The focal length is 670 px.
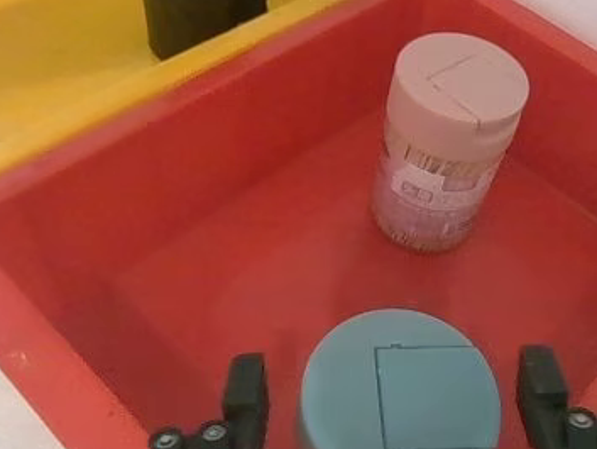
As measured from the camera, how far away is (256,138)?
276mm

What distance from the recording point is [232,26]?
32.2 centimetres

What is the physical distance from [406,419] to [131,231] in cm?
14.1

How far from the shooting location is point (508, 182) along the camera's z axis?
1.020ft

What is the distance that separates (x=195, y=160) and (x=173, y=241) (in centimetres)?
4.0

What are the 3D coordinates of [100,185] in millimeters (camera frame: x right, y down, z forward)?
(-66, -13, 230)

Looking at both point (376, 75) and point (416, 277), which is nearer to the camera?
point (416, 277)

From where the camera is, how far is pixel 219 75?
0.803ft

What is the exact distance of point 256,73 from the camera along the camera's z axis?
25.2 centimetres

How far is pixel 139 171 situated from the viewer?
0.24m

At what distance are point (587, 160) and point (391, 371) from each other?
0.18 m

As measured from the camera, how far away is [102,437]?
0.542 ft

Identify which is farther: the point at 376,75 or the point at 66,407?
the point at 376,75

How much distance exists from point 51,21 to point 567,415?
0.32 meters

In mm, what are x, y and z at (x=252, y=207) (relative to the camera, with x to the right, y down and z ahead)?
(-19, -7, 292)

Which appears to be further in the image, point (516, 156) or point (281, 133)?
point (516, 156)

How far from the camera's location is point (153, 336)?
0.26m

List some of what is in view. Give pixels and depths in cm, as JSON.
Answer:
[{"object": "pink jar", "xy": [443, 146], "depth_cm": 23.1}, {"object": "grey-lidded jar", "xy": [399, 409], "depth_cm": 15.6}]
